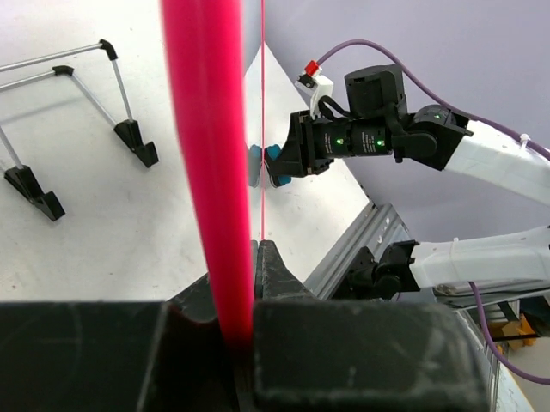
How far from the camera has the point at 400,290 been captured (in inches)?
22.50

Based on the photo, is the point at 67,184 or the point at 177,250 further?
the point at 177,250

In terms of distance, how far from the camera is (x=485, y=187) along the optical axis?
734mm

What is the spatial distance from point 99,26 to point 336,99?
51.6 centimetres

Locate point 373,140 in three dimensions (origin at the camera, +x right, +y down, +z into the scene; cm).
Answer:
(14.4, -9.4, 46.2)

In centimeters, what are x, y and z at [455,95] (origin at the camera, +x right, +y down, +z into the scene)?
(37.7, -23.0, 67.5)

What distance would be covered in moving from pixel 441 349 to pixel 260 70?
30.43 inches

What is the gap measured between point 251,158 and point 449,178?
0.476 metres

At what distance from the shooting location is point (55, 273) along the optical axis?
0.370 metres

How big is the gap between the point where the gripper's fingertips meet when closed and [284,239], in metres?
0.458

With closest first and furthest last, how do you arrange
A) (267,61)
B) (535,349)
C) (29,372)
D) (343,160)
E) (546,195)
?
(29,372) < (546,195) < (267,61) < (343,160) < (535,349)

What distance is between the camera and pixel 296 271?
59.7cm

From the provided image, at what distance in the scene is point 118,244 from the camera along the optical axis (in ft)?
1.388

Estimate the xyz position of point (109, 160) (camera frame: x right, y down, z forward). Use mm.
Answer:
(-214, -65, 453)

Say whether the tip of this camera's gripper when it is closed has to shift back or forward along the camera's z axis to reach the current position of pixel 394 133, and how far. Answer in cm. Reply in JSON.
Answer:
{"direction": "forward", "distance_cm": 28.1}

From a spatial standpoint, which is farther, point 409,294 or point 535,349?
point 535,349

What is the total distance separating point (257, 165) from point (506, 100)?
48.8 cm

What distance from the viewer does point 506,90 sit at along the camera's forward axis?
62.4cm

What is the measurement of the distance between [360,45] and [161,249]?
0.601 m

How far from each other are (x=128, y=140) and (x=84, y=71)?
0.400 feet

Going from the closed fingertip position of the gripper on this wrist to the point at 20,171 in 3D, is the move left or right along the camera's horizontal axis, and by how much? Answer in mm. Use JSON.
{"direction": "left", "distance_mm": 256}

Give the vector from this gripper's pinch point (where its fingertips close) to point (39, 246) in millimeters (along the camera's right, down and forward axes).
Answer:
(-248, 25, 219)

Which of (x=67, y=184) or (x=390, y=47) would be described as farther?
(x=390, y=47)

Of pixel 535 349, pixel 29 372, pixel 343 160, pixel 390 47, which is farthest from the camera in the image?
pixel 535 349

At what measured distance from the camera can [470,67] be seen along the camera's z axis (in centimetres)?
63.8

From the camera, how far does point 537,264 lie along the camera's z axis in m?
0.437

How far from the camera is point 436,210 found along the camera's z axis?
2.689ft
